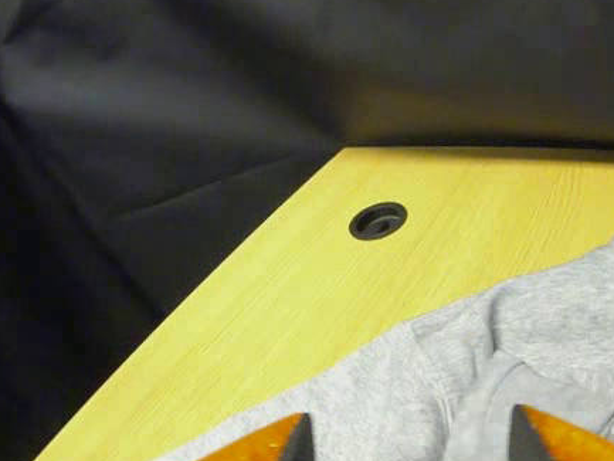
i need the depth for pixel x=108, y=295
Answer in a sentence.
The camera is 0.659 m from pixel x=108, y=295.

Of pixel x=284, y=37 and pixel x=497, y=34, which one is farther from the camera? Answer in a sentence.
That would be pixel x=284, y=37.

Which is farther away in this picture, pixel x=559, y=444 or pixel x=501, y=78? Answer in a sentence.
Pixel x=501, y=78 is the more distant one.

distance from camera to pixel x=552, y=40? Answer in a sentence.
It's roughly 0.251 m from the lens.

How far is pixel x=185, y=108 from where the picture was taken? Tell me briefly.
0.409 m, roughly.

